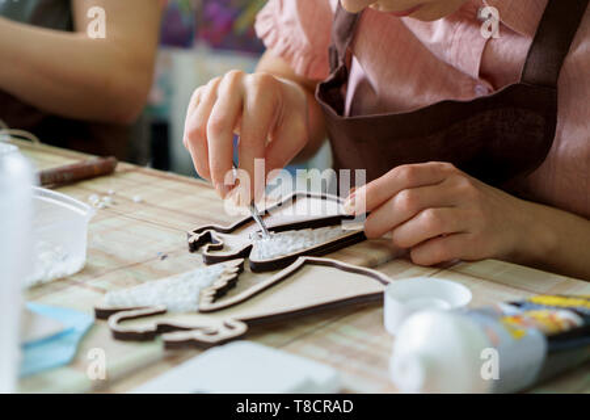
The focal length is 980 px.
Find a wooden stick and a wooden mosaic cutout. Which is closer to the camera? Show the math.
Wooden stick: at (78, 171), depth ≈ 109.0 cm
Wooden mosaic cutout: at (257, 305), depth ≈ 73.8 cm
Compare the depths: 73.8 < 109.0
Answer: wooden mosaic cutout
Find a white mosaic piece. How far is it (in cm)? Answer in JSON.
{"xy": [168, 290], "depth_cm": 74.8}
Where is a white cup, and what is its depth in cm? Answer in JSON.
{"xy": [420, 298], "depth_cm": 72.9}
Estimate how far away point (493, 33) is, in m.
0.959
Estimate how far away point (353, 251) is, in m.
0.874
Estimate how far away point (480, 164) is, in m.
0.982
